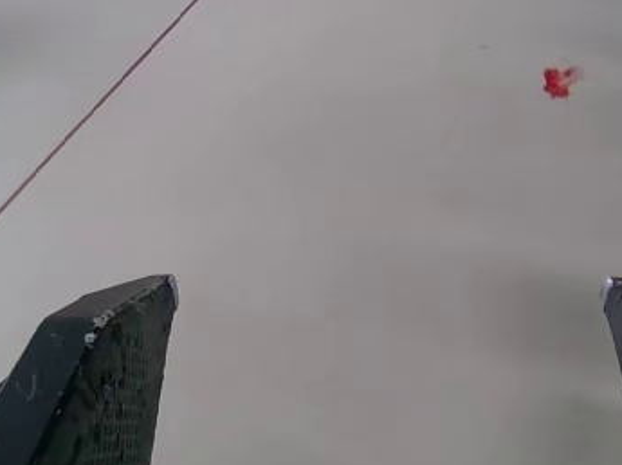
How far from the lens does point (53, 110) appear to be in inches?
8.92

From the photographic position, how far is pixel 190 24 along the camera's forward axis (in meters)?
0.245

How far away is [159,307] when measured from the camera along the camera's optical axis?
0.320 ft

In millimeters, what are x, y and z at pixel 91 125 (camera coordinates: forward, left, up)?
(220, 68, 33)

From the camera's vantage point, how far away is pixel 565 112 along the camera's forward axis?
0.195 meters

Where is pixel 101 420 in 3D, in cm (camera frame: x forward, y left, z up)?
(7.2, 2.1, -1.9)

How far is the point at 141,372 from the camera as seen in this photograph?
0.086 metres

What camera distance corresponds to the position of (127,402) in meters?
0.079

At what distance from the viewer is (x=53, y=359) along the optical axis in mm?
69

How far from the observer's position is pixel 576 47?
0.210 metres

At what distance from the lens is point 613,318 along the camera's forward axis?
0.102 meters
